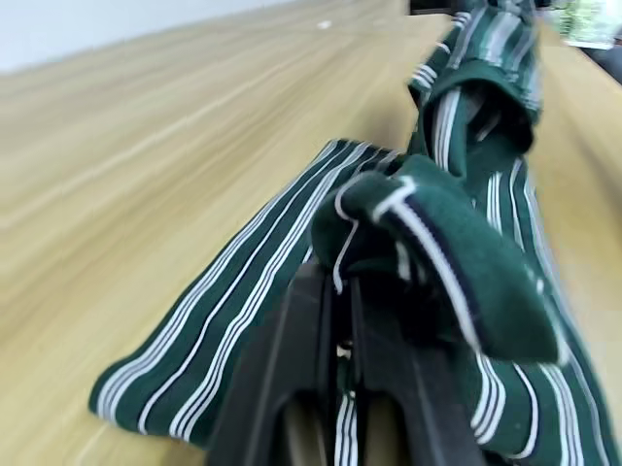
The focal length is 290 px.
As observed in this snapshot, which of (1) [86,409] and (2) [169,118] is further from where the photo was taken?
(2) [169,118]

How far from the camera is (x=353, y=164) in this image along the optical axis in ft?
1.01

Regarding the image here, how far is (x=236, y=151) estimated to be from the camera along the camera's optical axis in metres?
0.32

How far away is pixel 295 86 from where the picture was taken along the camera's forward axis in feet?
1.52

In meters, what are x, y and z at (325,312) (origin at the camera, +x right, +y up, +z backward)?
(0.002, -0.014, -0.065)

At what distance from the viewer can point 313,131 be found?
1.185ft

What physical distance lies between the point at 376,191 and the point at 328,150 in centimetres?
27.8

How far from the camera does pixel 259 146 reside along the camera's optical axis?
0.33 metres

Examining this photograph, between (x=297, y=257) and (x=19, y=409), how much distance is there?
6.78 inches

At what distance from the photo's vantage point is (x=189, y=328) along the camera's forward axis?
178 millimetres

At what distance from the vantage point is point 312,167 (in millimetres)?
304

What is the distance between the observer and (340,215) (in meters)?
0.07

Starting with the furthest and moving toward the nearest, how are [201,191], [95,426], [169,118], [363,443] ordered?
[169,118] > [201,191] > [95,426] > [363,443]

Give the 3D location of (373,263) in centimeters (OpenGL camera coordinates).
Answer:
(1.4, -0.3, -7.2)

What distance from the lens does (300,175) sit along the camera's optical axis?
293 mm

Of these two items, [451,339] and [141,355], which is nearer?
[451,339]

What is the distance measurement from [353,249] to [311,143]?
0.29 meters

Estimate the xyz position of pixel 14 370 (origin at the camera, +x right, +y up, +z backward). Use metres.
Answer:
(-0.167, -0.067, -0.160)

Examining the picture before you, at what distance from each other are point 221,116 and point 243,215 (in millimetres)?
201

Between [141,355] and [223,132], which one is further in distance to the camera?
[223,132]

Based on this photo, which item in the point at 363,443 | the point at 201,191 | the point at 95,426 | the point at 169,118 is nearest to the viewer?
the point at 363,443

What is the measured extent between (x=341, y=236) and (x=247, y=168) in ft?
0.82

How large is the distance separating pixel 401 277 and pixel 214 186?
0.24 m
